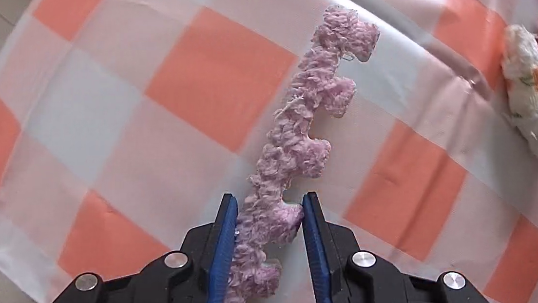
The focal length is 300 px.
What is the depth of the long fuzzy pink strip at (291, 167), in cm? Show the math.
True size: about 2.3 cm
Opposite edges: (260, 155), (314, 177)
Apparent size = sqrt((314 - 260)^2 + (177 - 155)^2) = 58 px
Distance from the camera = focal length * true size / apparent size = 300 * 2.3 / 58 = 11.9 cm
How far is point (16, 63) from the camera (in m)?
0.136
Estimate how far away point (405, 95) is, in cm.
13.9
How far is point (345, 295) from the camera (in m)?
0.066
